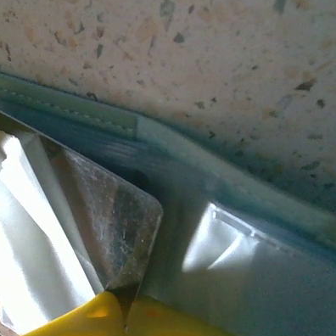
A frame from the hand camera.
- How far must the end effector travel sideways and vertically to aim directly at the black card located at [103, 224] (m)?
= left 0.006, up 0.025
- How much further along its pointing direction must the tool tip go to reach the level of the black card located at [103, 224] (m)?
= 0.006
